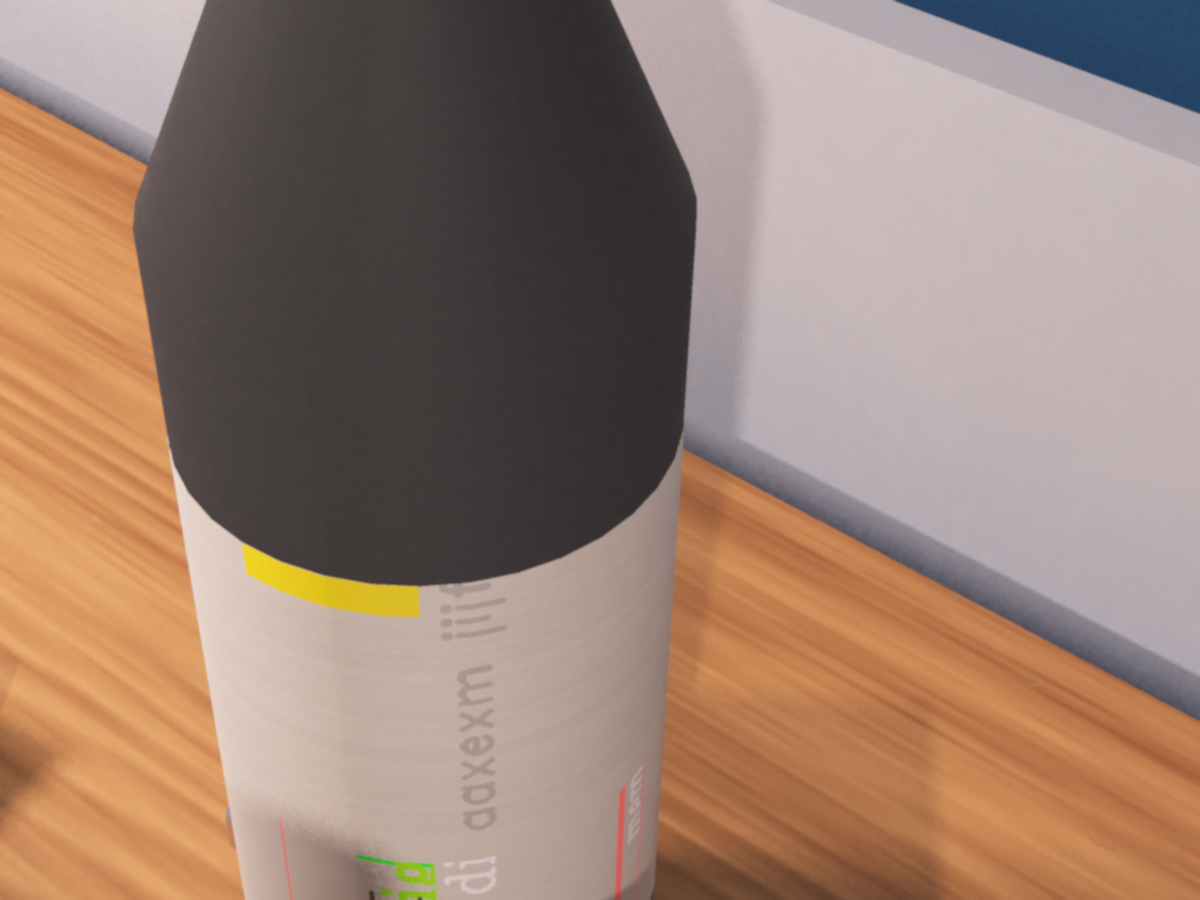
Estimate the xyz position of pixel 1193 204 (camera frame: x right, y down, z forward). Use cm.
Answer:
(12.8, -5.3, 41.2)

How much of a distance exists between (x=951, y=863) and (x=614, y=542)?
17.5 centimetres

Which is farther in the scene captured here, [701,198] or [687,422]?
[687,422]

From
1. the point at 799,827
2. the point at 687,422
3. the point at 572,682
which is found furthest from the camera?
the point at 687,422

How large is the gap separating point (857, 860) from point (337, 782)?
158 mm

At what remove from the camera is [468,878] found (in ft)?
0.975

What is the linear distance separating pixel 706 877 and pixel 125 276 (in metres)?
0.265

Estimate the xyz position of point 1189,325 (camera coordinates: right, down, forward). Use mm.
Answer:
(132, -28, 429)

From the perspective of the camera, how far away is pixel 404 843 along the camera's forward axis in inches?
11.44

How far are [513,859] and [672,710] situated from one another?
142 mm

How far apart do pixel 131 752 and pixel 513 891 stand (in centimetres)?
15.1

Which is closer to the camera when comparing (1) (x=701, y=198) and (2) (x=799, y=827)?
(2) (x=799, y=827)

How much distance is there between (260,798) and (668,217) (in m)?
0.119

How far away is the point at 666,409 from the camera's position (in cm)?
26.2

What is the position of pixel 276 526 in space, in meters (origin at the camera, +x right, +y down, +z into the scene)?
(-0.043, 0.010, 0.253)

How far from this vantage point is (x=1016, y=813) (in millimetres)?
416

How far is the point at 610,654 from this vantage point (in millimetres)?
280

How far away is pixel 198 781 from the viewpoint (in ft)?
1.371

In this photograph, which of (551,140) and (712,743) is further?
(712,743)

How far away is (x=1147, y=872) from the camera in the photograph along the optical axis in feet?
1.328

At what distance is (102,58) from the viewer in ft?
2.153

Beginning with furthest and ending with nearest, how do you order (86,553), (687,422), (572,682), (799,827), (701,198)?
(687,422) > (701,198) > (86,553) > (799,827) > (572,682)

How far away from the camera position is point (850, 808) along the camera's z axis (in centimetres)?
41.6
